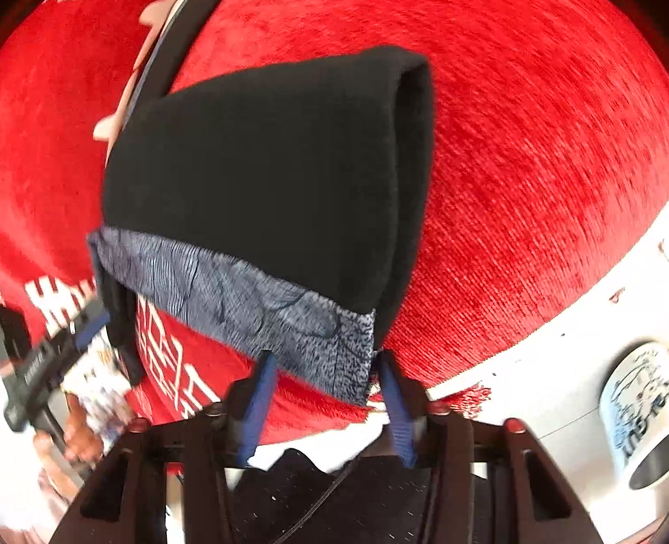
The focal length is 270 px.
The photo places the spot at <477, 172> at a depth of 8.9 centimeters.
Measured from the camera, the spot at <182, 447> is 6.0 centimeters away.
A straight line from the spot at <477, 172> to the spot at <182, 447> would be 13.9 centimeters long.
